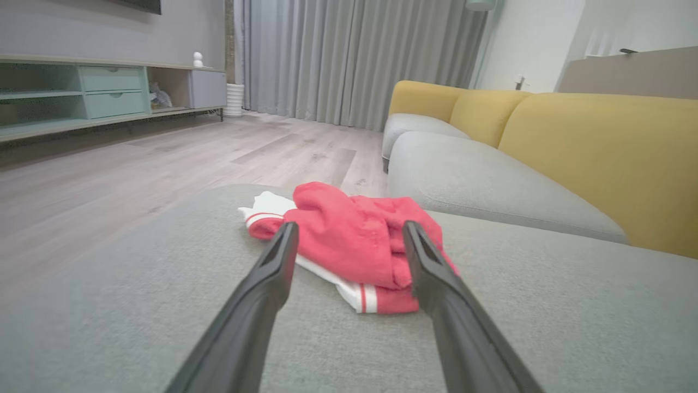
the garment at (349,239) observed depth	0.8 feet
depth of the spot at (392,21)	10.1 feet
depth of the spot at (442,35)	10.1 feet
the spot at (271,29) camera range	10.6 feet
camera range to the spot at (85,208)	3.2 feet
